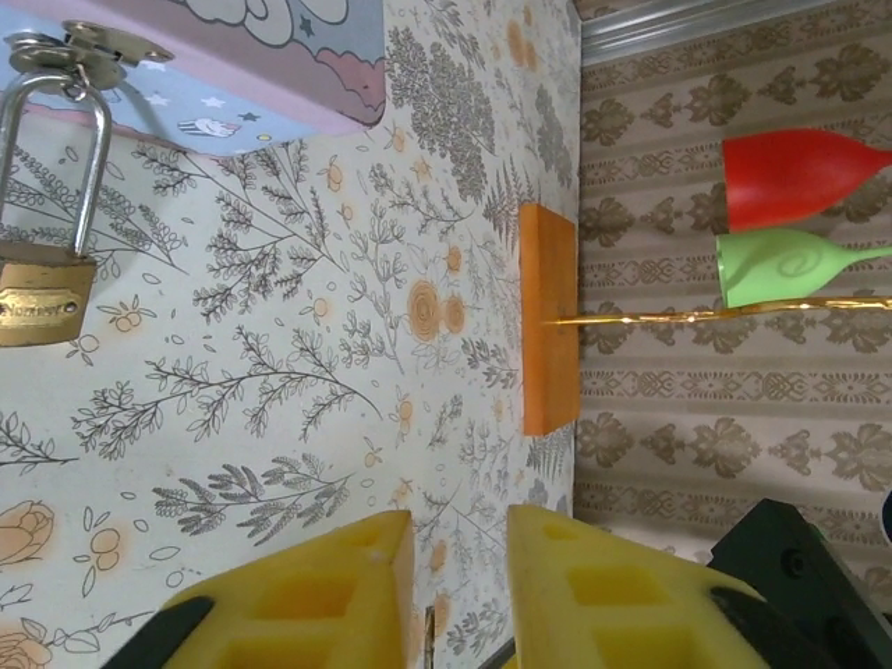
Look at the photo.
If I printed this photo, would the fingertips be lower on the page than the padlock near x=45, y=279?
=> Yes.
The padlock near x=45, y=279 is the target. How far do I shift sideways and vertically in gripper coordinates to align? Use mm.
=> Go 109 millimeters to the left and 23 millimeters up.
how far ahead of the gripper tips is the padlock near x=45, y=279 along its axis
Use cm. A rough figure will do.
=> About 6 centimeters.
